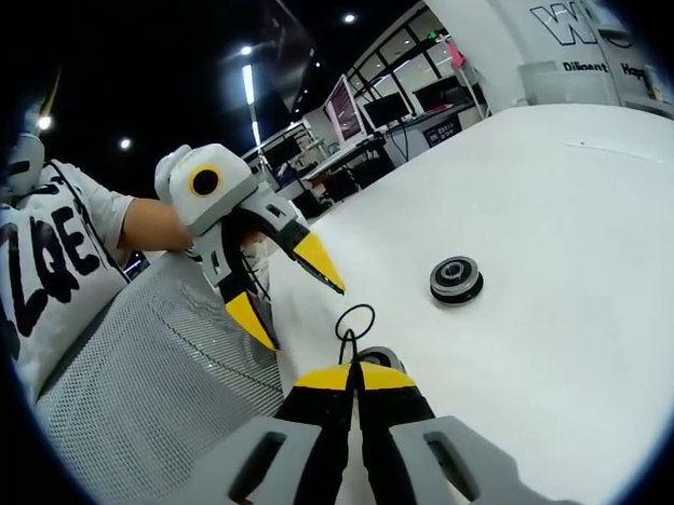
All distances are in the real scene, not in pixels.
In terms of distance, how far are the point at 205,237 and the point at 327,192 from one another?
343.3cm

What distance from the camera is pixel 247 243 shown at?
9.37 inches

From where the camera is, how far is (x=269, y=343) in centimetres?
14.3

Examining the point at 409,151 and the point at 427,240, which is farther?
the point at 409,151

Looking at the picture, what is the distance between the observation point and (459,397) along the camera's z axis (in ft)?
0.33

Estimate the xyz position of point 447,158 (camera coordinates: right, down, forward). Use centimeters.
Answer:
(26.0, -22.7, 46.6)

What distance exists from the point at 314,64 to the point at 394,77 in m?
3.74

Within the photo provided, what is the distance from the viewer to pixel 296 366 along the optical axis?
20.1 centimetres

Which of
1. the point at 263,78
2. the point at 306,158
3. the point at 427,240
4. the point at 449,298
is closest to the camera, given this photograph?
the point at 449,298

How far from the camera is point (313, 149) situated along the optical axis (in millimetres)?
3798

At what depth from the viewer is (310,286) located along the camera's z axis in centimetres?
32.3

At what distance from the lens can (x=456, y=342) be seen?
13.4 cm

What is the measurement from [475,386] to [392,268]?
0.16 m

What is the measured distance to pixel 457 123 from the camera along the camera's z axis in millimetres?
1741

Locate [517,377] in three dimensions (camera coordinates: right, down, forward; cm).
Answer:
(10.3, 7.2, 8.6)

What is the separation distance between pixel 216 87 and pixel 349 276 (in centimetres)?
364.1

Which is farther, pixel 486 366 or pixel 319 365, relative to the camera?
pixel 319 365

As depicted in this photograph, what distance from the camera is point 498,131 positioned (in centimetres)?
45.3

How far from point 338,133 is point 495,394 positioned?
99.3 centimetres

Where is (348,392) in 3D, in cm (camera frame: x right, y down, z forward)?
(0.4, 5.3, 7.6)

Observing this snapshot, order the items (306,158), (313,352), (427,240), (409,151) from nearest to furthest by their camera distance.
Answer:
(313,352)
(427,240)
(409,151)
(306,158)

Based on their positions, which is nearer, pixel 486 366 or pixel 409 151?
pixel 486 366
